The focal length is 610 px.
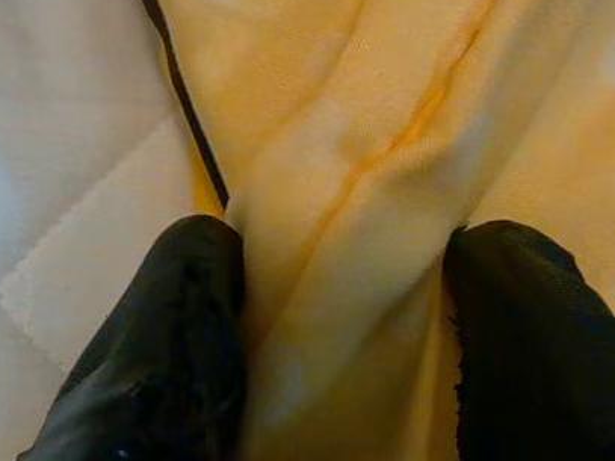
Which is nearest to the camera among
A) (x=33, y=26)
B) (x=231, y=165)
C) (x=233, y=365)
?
(x=233, y=365)

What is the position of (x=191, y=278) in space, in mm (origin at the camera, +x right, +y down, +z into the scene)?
(-14, 6, 72)

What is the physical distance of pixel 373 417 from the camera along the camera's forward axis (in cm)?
8.8

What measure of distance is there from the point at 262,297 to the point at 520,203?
47mm

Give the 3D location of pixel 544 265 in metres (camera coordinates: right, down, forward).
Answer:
(0.030, 0.004, 0.077)

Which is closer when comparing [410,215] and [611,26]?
[410,215]

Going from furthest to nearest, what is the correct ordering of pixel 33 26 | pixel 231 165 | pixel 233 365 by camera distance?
pixel 33 26
pixel 231 165
pixel 233 365

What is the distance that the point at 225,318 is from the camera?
0.072 m

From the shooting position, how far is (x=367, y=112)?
0.086m

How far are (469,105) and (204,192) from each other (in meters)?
0.057

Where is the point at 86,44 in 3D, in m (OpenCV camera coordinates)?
(-0.046, -0.038, 0.124)

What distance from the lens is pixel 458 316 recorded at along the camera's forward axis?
0.283 feet

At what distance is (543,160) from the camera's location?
0.344ft

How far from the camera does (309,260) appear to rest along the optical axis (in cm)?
8.1

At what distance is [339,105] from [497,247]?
1.15 inches

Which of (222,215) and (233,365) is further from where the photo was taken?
(222,215)

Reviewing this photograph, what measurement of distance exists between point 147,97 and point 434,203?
6.7cm

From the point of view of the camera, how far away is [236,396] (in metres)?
0.077

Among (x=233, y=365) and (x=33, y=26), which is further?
(x=33, y=26)

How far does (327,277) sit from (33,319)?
60 millimetres

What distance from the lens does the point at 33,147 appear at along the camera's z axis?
0.378 ft

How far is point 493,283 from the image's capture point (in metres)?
0.078
